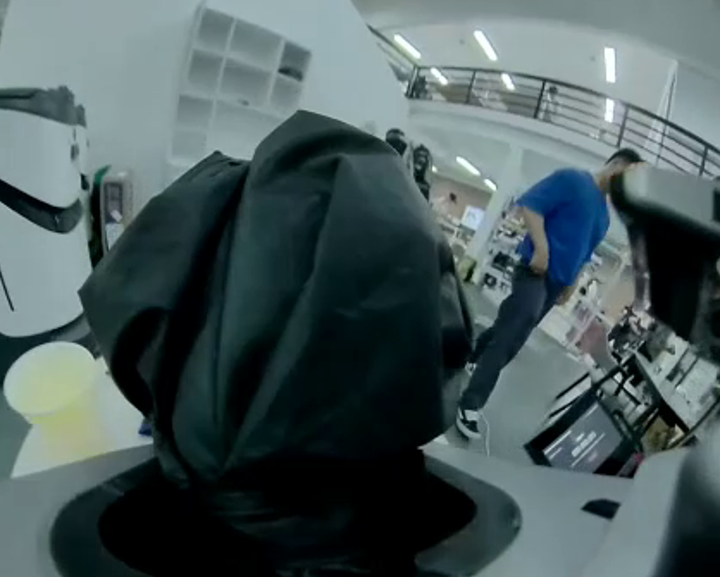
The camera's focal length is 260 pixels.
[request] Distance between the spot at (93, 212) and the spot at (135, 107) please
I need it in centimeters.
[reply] about 83.2 centimeters
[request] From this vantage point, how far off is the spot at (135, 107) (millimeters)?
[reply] about 1163 millimeters
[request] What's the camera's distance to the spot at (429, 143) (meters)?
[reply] about 5.399 meters
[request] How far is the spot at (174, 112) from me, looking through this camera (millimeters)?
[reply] about 1277 millimeters
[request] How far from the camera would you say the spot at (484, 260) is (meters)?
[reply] about 4.556 meters
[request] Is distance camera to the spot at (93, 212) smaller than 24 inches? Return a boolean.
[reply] false
